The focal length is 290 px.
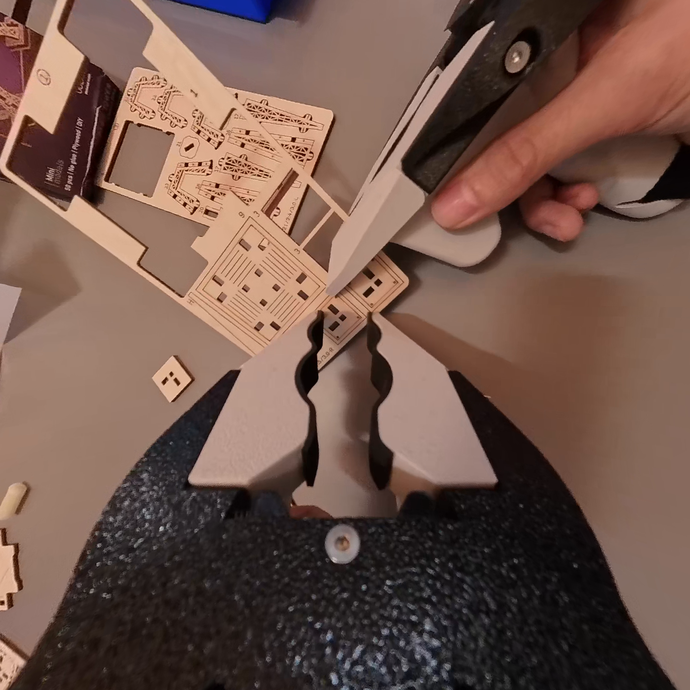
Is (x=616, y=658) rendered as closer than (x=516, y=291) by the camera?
Yes

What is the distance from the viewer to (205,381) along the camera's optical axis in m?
0.190

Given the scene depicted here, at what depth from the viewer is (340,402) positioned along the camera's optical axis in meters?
0.169

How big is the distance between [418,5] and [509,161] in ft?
0.516

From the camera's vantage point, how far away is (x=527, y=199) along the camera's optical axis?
0.134 meters

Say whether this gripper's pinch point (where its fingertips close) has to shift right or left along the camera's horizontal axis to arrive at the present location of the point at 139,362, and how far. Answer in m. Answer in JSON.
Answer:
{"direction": "left", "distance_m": 0.144}

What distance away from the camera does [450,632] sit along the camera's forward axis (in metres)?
0.041

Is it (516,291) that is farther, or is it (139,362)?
(139,362)

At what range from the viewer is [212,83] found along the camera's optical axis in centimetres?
11.1

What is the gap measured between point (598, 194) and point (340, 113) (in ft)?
0.479

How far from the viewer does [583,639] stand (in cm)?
4.0

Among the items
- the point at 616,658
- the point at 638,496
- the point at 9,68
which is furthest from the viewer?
the point at 9,68

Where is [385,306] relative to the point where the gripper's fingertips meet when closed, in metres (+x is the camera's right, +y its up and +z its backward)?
(0.023, 0.008, -0.013)

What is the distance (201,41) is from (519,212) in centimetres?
24.4

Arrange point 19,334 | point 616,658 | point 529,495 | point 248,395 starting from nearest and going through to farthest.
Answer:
point 616,658 < point 529,495 < point 248,395 < point 19,334

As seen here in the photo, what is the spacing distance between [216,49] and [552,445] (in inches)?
12.70

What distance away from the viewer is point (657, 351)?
5.35 inches

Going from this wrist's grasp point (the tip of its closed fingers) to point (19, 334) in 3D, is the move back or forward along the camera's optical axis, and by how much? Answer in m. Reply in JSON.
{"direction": "forward", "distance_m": 0.077}

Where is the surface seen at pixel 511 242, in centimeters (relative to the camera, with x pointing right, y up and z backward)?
(8.7, 5.4, -15.2)

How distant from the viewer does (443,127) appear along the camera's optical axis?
8.5 cm

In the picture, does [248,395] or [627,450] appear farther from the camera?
[627,450]

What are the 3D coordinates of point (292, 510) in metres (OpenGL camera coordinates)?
(-0.031, -0.097, -0.170)

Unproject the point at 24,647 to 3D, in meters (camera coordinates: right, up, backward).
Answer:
(-0.236, -0.223, -0.213)

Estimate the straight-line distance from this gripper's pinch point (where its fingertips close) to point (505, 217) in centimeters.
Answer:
10.0

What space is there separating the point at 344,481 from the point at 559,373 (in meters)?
0.127

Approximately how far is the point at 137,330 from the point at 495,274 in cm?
23.3

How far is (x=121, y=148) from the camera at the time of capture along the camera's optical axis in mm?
214
